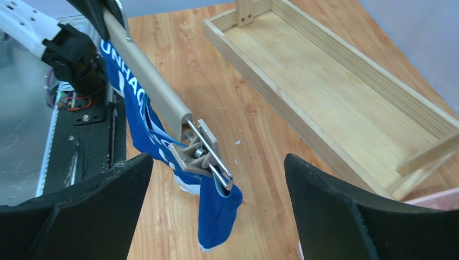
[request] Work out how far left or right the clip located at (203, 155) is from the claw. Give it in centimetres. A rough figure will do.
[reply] Close to 1 cm left.
